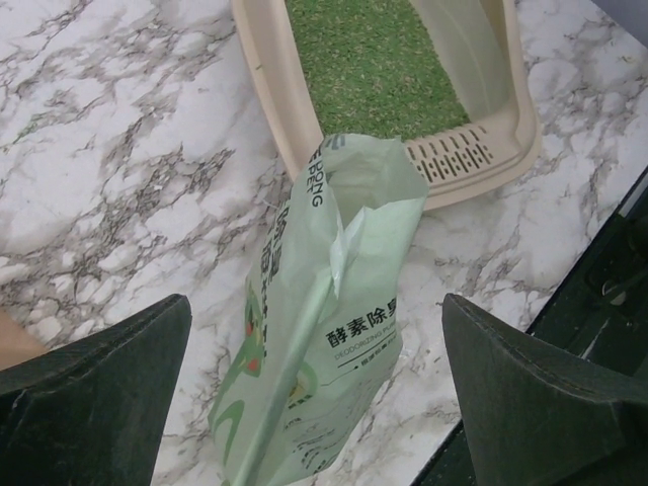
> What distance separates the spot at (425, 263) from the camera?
49.1 centimeters.
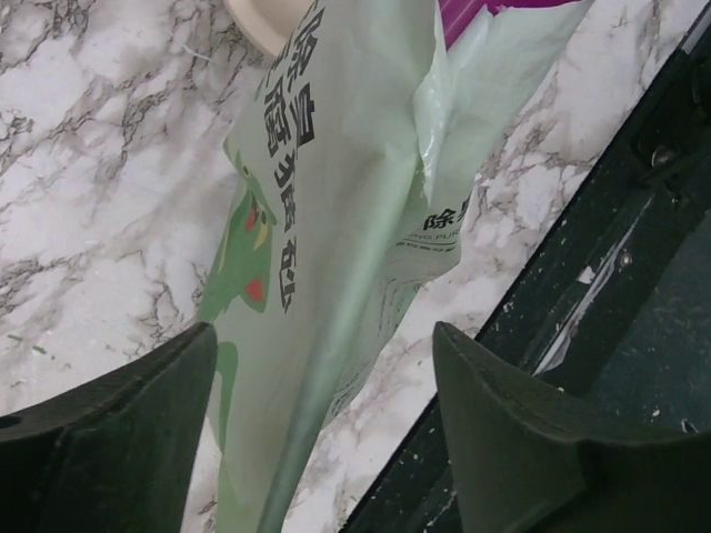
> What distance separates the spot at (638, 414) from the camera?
46.7 centimeters.
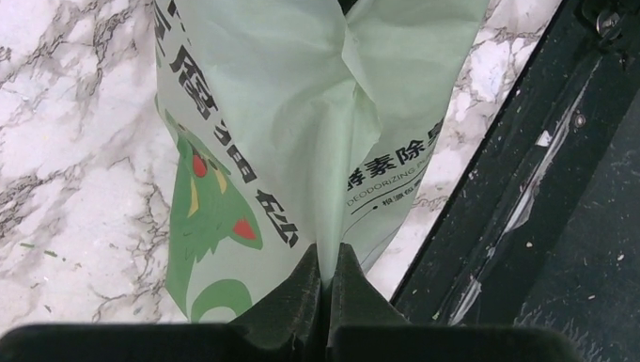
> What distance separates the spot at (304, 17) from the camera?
11.4 centimeters.
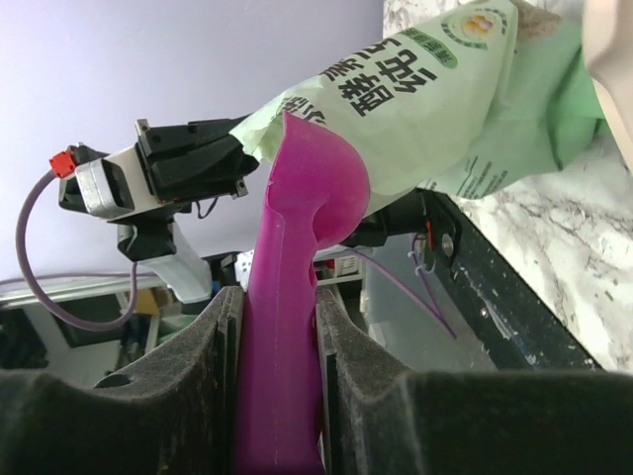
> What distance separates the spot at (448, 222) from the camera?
55.4 centimeters.
